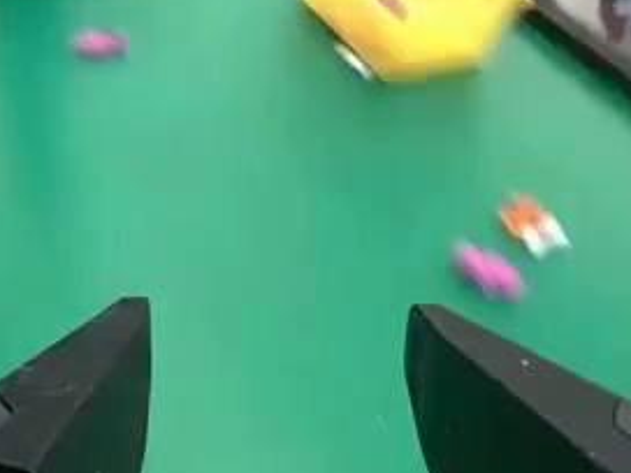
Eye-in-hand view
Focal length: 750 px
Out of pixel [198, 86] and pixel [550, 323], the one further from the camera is pixel [198, 86].
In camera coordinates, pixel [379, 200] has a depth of 443 millimeters.
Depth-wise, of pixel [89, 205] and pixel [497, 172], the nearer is pixel [89, 205].
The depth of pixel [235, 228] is 410 millimeters.
